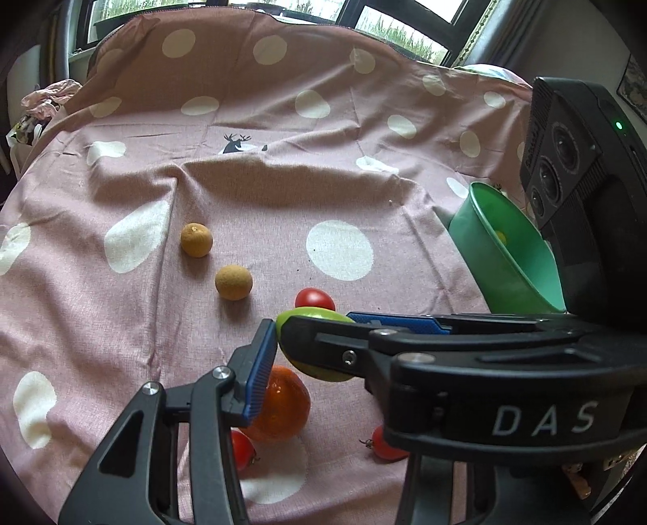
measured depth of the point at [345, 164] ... 31.1 centimeters.
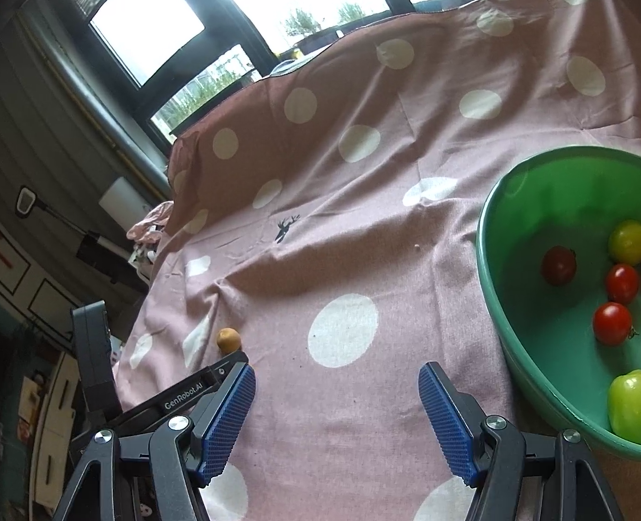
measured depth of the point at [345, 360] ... 21.4 centimeters.
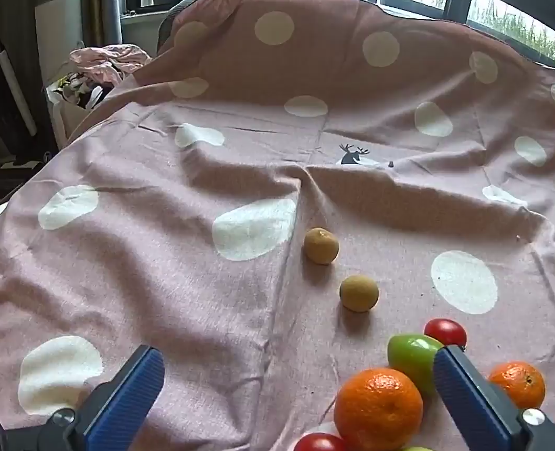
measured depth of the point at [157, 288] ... 19.6 centimeters.
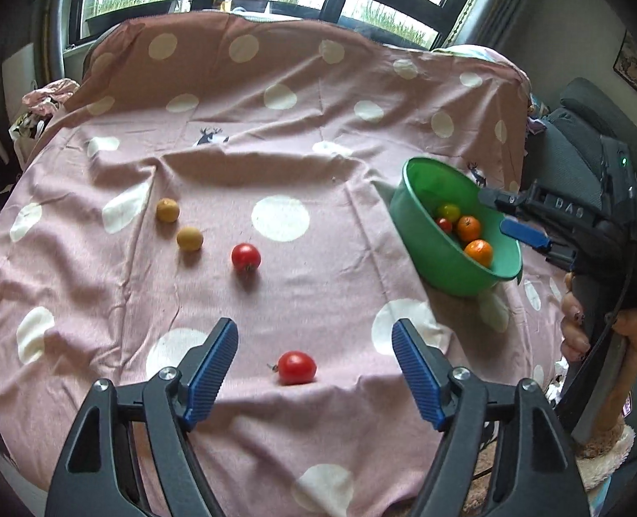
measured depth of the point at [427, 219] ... 22.7 centimeters.
